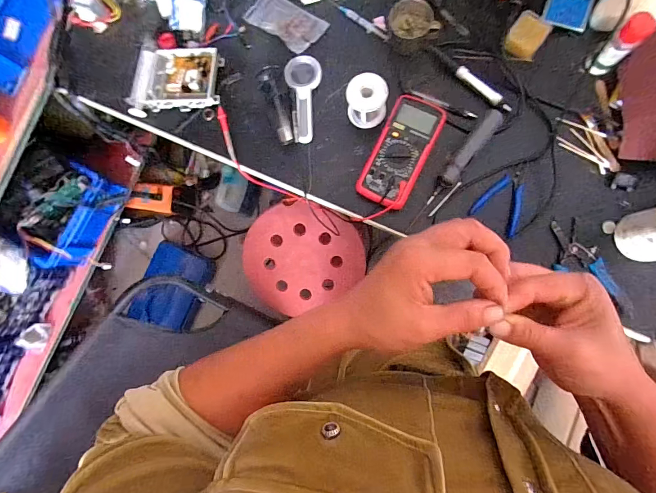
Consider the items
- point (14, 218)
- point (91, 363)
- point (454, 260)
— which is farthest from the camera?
point (14, 218)

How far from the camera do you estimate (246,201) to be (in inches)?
51.92

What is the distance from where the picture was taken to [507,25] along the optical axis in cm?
62.3

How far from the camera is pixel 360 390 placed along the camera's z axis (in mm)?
263

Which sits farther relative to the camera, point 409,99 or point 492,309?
point 409,99

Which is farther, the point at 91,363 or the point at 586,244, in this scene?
the point at 91,363

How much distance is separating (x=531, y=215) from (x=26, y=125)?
1078mm

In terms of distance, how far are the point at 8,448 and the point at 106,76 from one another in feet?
2.420

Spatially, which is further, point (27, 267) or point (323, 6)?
point (27, 267)

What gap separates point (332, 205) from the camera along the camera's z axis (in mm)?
639

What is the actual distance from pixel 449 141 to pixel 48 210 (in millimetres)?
1070

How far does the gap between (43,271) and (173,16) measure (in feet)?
2.653

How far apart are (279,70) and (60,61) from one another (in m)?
0.474

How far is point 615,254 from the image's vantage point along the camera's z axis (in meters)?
0.591

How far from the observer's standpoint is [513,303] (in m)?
0.244

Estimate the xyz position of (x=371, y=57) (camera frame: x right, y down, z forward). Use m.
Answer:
(0.083, -0.362, 0.671)

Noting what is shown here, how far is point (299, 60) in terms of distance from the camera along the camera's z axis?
26.06 inches

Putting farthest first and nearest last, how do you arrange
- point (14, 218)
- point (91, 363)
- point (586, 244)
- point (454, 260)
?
1. point (14, 218)
2. point (91, 363)
3. point (586, 244)
4. point (454, 260)

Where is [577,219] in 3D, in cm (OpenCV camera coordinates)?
(43.1, -4.7, 60.2)

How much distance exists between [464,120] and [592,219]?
28.0cm

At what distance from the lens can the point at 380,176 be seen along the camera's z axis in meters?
0.604

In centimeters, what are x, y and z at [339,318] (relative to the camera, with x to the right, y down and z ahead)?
(0.8, 5.1, 24.8)

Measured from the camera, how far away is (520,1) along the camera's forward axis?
23.88 inches
